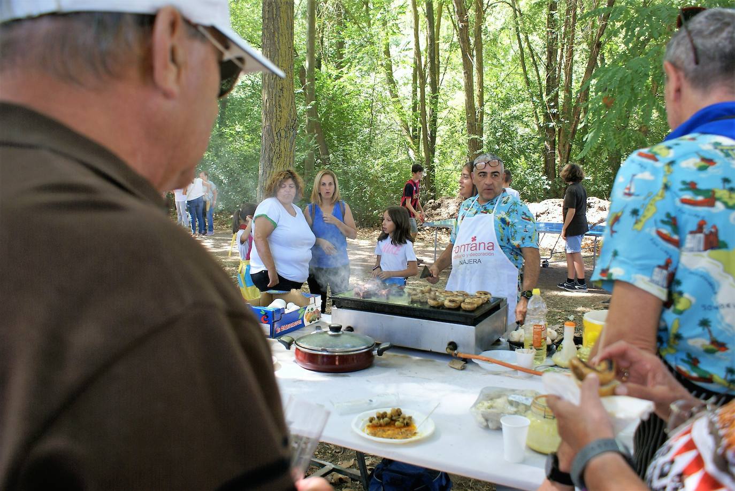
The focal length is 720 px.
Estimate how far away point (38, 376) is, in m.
0.92
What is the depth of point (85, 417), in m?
0.92
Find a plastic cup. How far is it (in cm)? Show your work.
Position in the image: (304, 432)
Edges: (299, 480), (306, 400)
Apparent span = √((306 - 299)² + (480 - 400)²) = 80 px
True span ≈ 14.2 cm
Depth = focal length × true span / apparent span = 720 × 14.2 / 80 = 127.8 cm
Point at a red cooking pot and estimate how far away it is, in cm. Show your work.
Position in the image: (335, 350)
Edges: (278, 340), (388, 349)
Apparent span = √((388 - 278)² + (349 - 340)²) = 110 px
True span ≈ 33.5 cm
Depth = focal length × true span / apparent span = 720 × 33.5 / 110 = 219.3 cm
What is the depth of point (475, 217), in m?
2.92
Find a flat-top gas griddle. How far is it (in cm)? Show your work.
Position in the image: (421, 320)
Edges: (331, 312), (505, 329)
Apparent span = √((505 - 331)² + (329 - 312)²) = 175 px
True span ≈ 57.0 cm
Depth = focal length × true span / apparent span = 720 × 57.0 / 175 = 234.5 cm
